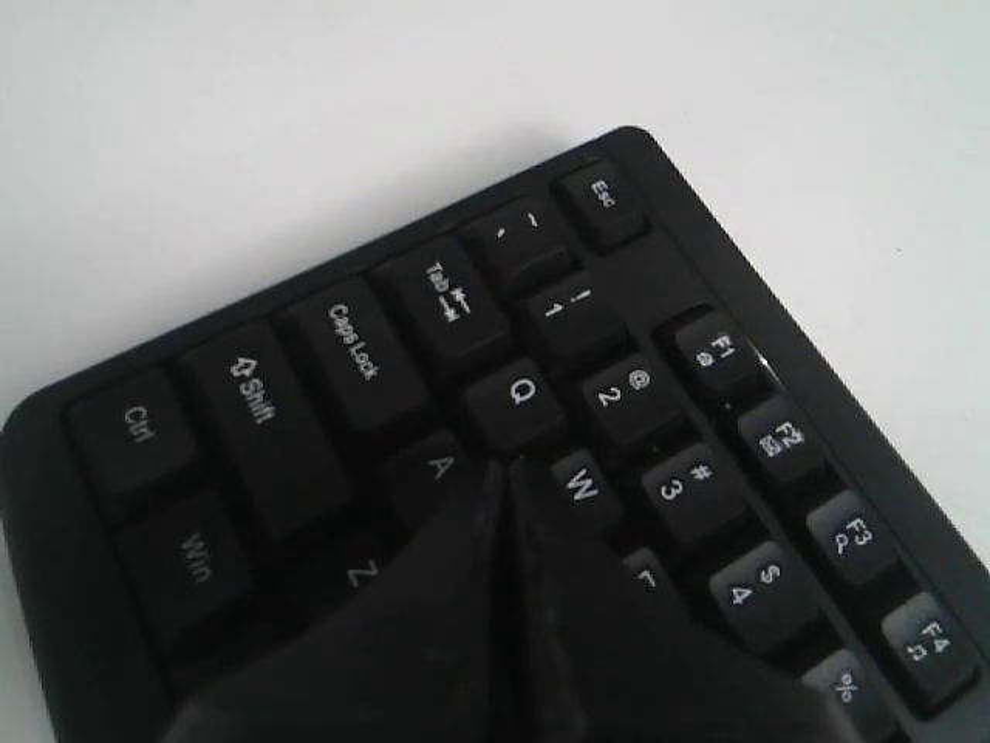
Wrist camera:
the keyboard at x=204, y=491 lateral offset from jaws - 4.9 centimetres to the left
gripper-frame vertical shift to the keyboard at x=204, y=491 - 0.7 centimetres up
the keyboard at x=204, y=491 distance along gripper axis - 0.8 centimetres
